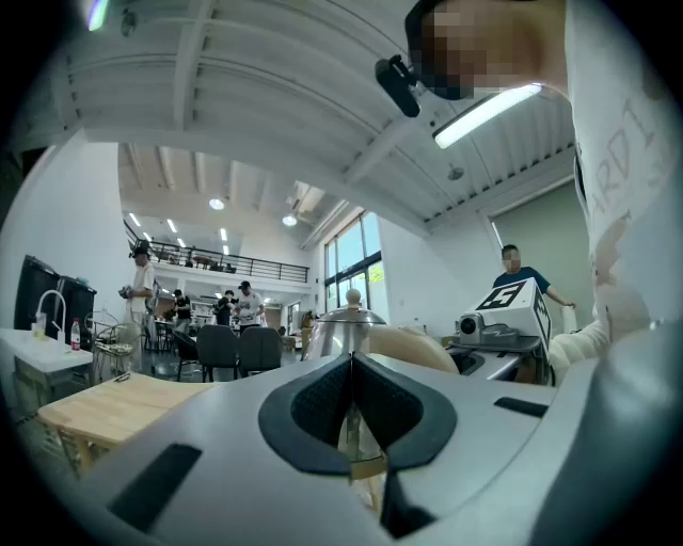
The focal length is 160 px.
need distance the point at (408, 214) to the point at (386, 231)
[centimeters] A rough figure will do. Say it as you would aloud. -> One hundred thirty-nine centimetres
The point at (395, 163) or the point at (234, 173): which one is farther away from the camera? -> The point at (234, 173)
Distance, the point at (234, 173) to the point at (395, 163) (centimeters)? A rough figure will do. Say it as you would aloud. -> Four hundred eighty centimetres
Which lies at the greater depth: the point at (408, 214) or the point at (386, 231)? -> The point at (386, 231)
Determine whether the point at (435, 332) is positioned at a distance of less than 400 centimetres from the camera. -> Yes
